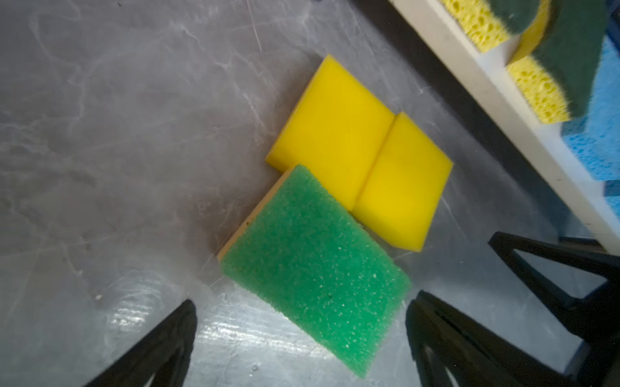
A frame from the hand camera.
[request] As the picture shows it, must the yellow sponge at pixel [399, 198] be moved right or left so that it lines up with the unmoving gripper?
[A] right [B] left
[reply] [B]
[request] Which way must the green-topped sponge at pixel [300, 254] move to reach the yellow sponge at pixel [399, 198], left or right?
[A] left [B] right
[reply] [B]
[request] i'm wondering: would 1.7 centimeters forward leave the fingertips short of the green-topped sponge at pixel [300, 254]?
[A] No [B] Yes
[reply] [B]
